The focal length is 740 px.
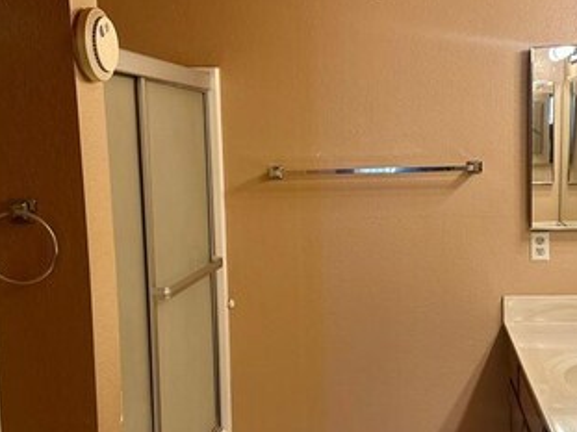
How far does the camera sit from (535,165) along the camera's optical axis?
2.71 meters

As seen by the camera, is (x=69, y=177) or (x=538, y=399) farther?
(x=538, y=399)

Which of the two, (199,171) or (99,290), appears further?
(199,171)

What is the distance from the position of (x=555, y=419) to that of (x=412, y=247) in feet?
3.55

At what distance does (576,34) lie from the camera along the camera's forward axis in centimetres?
265

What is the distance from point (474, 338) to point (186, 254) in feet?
3.75

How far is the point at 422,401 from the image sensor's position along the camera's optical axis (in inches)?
114

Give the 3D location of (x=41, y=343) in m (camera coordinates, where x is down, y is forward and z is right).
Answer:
(0.29, 1.68, -0.55)

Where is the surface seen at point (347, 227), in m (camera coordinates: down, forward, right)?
(0.04, 2.86, 0.23)

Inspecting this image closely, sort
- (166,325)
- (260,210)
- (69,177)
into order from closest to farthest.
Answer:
(69,177) < (166,325) < (260,210)

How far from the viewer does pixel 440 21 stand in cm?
273

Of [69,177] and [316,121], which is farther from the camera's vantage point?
[316,121]

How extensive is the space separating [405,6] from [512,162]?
27.6 inches

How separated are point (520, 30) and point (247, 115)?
1061 millimetres

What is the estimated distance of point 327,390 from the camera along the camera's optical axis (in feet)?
9.70

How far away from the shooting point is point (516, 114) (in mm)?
2716

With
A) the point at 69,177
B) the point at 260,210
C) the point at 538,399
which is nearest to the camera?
the point at 69,177

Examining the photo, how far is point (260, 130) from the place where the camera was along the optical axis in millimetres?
2875

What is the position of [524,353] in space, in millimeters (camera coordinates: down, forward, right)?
(462, 2454, 792)

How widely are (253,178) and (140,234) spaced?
2.50 ft

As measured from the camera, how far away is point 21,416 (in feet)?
5.59

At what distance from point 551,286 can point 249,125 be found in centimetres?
130

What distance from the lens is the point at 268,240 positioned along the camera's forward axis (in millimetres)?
2917
